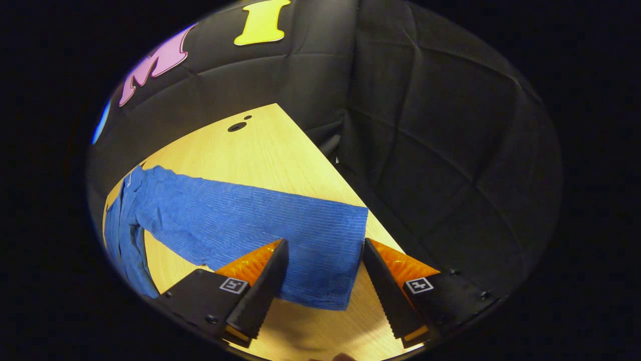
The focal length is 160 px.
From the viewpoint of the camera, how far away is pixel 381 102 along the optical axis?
1.486 feet

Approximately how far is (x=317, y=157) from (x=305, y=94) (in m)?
0.425

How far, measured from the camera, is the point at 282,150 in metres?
0.273

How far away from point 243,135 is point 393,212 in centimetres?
63.6

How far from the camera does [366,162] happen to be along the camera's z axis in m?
0.683

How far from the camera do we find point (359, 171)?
0.753 meters

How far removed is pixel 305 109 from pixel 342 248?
59.0 cm

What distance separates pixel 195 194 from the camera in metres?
0.193

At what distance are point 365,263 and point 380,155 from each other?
54.0 centimetres

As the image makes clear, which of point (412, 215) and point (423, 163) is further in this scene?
point (412, 215)

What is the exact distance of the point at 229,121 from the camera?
419 mm

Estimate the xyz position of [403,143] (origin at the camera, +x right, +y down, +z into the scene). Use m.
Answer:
(0.265, -0.152, 0.461)

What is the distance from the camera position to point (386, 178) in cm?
60.2

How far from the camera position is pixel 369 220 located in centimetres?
16.3

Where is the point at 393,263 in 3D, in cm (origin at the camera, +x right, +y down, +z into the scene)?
(5.0, 6.4, 9.3)

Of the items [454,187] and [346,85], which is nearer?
[454,187]

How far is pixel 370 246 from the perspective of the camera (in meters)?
0.122

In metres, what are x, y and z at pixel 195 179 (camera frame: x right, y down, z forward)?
(-0.222, -0.010, 0.215)

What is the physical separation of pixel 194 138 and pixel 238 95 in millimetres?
217

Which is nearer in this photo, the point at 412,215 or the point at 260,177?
the point at 260,177

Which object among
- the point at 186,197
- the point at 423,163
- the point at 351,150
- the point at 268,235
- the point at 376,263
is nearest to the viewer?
the point at 376,263

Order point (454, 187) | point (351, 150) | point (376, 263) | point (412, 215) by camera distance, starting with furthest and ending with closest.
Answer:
point (351, 150) > point (412, 215) > point (454, 187) > point (376, 263)

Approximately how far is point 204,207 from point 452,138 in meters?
0.542
